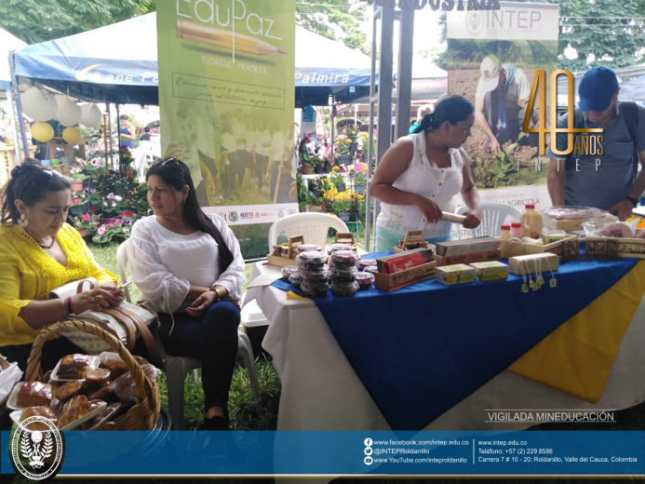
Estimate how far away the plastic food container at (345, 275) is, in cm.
149.9
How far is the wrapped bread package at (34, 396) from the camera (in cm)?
128.0
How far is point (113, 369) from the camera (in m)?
1.45
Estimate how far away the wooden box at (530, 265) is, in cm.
174.2
